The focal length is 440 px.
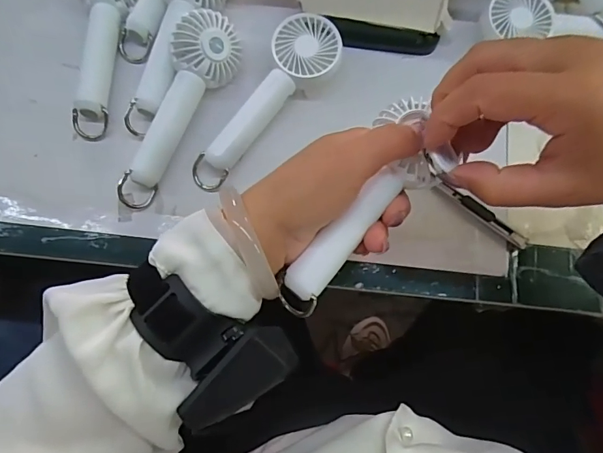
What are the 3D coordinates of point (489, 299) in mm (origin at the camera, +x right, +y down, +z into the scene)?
(147, 57, 350)

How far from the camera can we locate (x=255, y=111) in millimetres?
350

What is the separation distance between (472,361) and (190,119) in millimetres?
404

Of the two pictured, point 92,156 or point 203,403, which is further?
point 92,156

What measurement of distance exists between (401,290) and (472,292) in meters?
0.06

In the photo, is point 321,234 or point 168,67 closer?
point 321,234

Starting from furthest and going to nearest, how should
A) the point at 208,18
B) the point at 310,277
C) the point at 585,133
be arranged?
the point at 208,18 > the point at 310,277 > the point at 585,133

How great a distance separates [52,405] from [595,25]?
47.4 centimetres

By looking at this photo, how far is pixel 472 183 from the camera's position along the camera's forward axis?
0.24 meters

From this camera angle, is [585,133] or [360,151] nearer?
[585,133]

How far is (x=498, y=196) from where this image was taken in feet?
0.76

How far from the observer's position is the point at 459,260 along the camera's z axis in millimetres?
355

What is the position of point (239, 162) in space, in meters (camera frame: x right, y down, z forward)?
(-0.052, -0.053, 0.368)

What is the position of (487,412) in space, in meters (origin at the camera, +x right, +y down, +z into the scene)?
(0.205, 0.206, 0.494)

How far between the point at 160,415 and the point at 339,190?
15.9 cm

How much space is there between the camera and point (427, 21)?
361 millimetres

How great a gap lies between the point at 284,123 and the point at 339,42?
77mm

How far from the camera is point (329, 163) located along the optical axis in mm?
237

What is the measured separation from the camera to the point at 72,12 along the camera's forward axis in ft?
1.29

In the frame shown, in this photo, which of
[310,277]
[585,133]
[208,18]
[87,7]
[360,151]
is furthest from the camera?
[87,7]

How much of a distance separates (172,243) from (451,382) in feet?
1.31

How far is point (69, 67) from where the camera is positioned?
0.38 m

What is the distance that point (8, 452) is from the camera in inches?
8.41
